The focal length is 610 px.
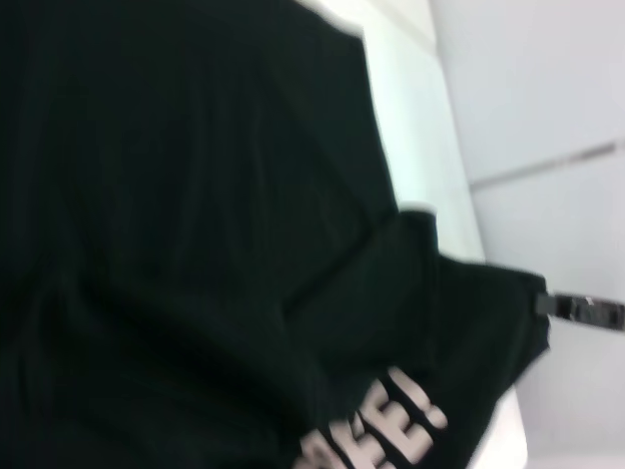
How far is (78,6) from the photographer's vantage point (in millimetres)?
294

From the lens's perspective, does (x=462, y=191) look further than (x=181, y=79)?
Yes

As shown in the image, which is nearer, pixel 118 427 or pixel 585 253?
pixel 118 427

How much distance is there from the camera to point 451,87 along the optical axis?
91.0 centimetres

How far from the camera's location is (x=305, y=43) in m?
0.509

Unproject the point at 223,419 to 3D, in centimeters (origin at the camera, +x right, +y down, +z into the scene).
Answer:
(-4.6, 9.6, 31.7)

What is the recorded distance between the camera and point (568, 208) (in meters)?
0.841

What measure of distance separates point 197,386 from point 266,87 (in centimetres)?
22.4

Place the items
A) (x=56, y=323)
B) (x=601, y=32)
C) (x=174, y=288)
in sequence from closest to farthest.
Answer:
1. (x=56, y=323)
2. (x=174, y=288)
3. (x=601, y=32)

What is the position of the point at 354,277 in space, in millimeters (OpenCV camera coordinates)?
(32, 33, 469)

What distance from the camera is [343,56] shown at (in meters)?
0.570

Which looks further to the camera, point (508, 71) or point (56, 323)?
point (508, 71)

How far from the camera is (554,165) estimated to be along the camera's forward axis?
2.774 ft

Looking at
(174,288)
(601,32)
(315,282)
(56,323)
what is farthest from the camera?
(601,32)

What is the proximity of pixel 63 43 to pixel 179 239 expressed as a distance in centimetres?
10.8

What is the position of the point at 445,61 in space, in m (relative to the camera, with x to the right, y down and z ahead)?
(0.196, -0.256, 0.912)

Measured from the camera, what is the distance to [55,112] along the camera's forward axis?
0.886 feet

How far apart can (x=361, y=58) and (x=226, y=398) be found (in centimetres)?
39.4

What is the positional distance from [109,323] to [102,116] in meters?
0.099

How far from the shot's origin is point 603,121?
81.1 centimetres

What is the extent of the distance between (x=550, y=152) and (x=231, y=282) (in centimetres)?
63.4

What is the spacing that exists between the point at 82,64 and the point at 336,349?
0.806ft

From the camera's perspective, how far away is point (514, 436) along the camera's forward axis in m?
0.897
